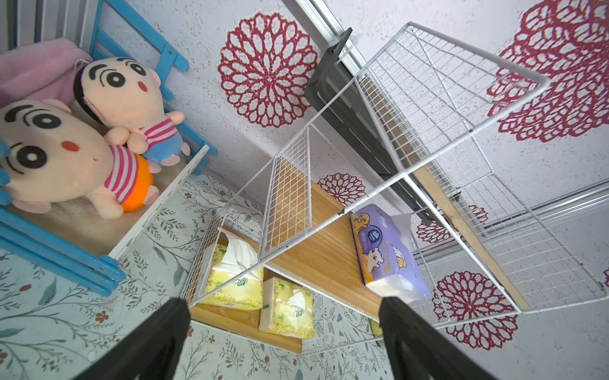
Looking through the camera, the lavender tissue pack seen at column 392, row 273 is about 12 inches away.
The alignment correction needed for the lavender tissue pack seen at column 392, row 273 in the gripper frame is 6 inches right and 6 inches down.
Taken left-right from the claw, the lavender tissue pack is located 6 inches right.
